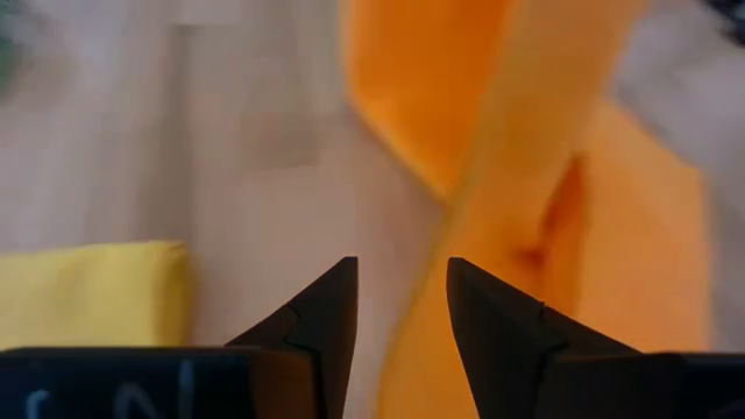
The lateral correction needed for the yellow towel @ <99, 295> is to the left.
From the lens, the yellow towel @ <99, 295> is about 152 millimeters away.
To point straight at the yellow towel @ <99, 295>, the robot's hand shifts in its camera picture down.
